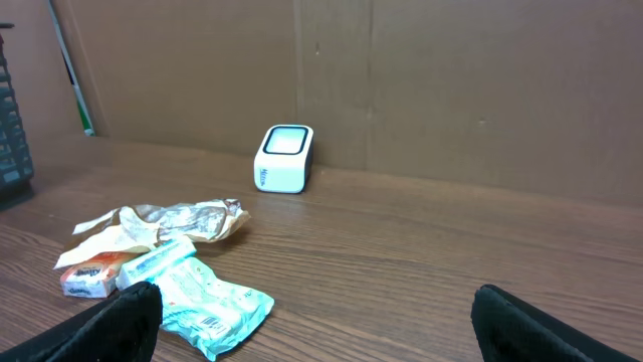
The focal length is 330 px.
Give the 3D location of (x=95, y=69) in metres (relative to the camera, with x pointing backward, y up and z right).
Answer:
(-0.838, 0.284, -0.578)

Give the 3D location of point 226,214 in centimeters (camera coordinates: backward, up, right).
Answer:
(-45.3, -4.9, -12.8)

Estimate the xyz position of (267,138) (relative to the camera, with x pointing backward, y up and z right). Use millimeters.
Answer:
(-596, 75, -93)

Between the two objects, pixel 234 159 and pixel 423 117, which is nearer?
pixel 423 117

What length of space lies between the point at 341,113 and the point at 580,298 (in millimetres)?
446

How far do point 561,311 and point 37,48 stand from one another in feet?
4.00

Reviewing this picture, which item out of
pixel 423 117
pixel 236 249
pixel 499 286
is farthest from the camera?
pixel 423 117

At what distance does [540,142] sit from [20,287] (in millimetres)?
733

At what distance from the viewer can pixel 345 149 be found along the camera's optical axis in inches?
25.69

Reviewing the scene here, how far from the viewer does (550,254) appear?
0.40m

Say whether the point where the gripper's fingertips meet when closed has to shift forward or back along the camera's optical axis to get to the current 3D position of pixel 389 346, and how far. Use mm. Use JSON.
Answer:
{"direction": "forward", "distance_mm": 196}

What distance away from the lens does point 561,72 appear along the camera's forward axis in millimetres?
471

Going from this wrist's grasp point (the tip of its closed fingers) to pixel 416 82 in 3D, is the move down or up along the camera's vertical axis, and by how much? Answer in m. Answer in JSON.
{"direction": "up", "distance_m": 0.199}

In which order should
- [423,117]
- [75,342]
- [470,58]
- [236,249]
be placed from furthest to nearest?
1. [423,117]
2. [470,58]
3. [236,249]
4. [75,342]

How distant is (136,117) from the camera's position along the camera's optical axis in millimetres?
850

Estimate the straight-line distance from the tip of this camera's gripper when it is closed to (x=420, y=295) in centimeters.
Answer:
28.7

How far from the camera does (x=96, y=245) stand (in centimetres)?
39.2

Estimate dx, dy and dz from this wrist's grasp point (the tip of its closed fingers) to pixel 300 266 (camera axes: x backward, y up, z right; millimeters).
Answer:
(-297, -70, -21)

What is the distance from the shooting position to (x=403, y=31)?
528mm

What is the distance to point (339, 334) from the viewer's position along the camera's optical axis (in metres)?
0.30

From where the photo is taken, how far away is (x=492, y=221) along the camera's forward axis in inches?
18.59

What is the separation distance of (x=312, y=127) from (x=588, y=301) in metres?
0.49

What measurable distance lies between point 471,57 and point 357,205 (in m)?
0.29

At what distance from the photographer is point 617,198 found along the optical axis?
50.9cm

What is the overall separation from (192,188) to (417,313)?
442 millimetres

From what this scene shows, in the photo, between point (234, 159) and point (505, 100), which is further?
point (234, 159)

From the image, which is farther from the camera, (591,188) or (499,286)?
(591,188)
